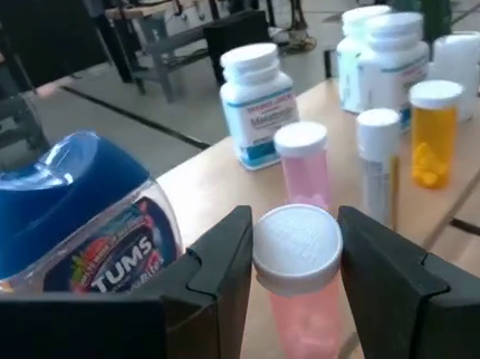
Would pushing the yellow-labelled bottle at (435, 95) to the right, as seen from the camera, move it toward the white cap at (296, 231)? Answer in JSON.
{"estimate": "no"}
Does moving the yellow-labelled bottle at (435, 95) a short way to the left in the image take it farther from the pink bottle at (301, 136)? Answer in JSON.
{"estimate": "no"}
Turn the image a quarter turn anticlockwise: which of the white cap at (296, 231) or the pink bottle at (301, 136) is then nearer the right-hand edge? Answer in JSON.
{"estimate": "the white cap"}
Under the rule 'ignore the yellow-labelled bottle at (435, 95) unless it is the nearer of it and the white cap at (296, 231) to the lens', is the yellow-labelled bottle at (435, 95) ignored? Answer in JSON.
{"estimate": "yes"}
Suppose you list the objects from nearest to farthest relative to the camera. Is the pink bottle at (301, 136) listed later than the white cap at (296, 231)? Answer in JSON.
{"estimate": "yes"}
